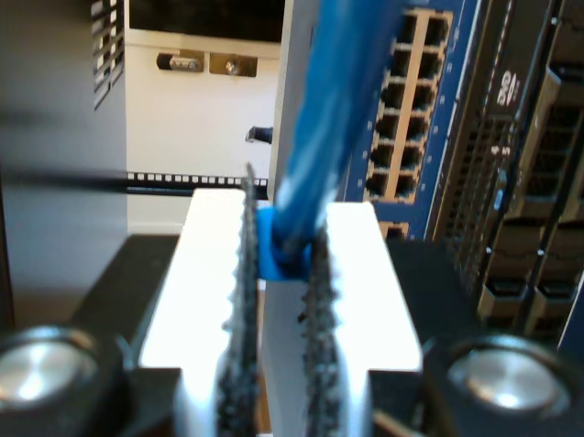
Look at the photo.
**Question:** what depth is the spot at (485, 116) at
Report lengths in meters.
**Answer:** 0.25 m.

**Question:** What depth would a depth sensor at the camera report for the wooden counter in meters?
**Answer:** I can't find the wooden counter in this picture.

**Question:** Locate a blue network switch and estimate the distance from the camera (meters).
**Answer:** (411, 136), 0.26 m

